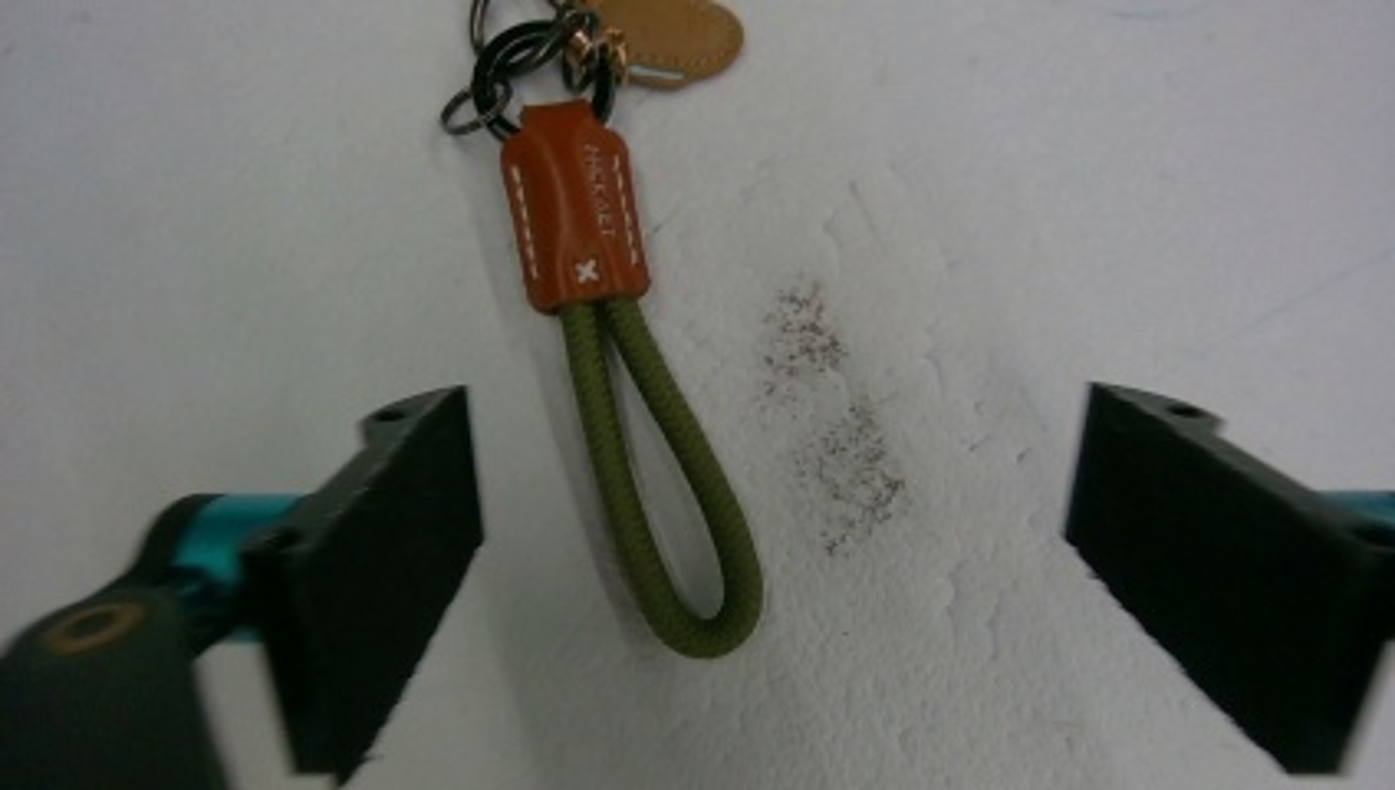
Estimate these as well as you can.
How wide is the orange leather wrap seen at <564, 159> where the fingers would close on it?
Answer: 0.022 meters
What's the z-distance of the orange leather wrap seen at <564, 159> from the camera?
Answer: 0.130 meters
How much does the orange leather wrap seen at <564, 159> measure along its longest side?
Answer: 0.037 meters
